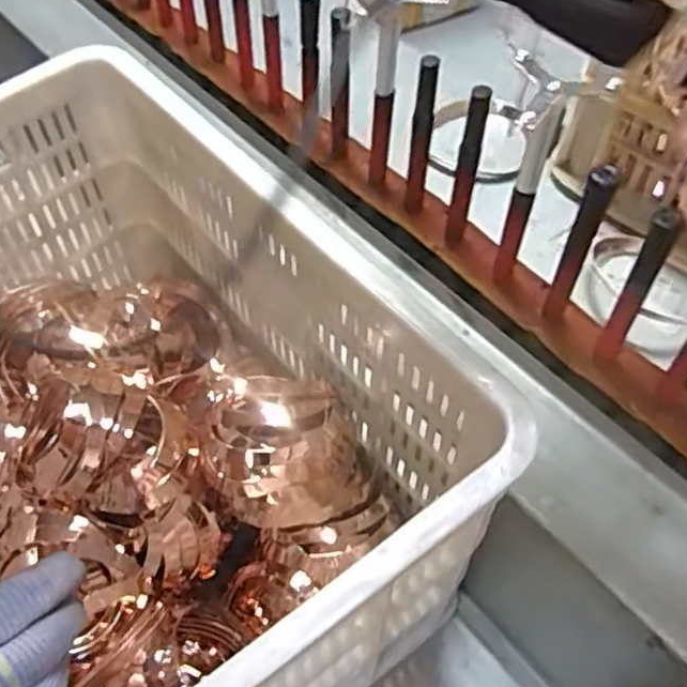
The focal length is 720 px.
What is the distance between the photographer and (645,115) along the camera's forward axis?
61.5 centimetres

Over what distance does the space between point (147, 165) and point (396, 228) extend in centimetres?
23.9

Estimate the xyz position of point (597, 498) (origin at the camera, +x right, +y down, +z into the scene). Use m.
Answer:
(0.175, 0.111, 0.523)

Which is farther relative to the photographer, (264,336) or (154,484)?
(264,336)

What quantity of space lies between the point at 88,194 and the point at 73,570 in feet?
1.556

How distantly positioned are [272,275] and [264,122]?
225 mm

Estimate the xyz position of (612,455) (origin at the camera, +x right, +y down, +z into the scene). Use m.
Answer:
(0.189, 0.083, 0.537)

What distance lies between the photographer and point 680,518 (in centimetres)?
51.1

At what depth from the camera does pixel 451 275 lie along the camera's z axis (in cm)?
62.2

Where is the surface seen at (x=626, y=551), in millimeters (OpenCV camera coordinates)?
(187, 142, 498)

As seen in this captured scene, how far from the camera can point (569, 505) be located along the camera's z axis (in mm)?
517

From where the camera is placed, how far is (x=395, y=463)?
0.594 meters

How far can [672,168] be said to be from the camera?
632mm

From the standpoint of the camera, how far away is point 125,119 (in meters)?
0.655

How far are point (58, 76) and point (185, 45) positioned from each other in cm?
23.3

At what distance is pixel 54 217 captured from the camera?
0.696m

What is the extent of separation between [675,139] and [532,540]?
1.089 ft

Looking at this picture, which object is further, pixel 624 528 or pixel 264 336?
pixel 264 336

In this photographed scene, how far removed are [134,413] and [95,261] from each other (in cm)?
26.1

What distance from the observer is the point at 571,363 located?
22.20 inches
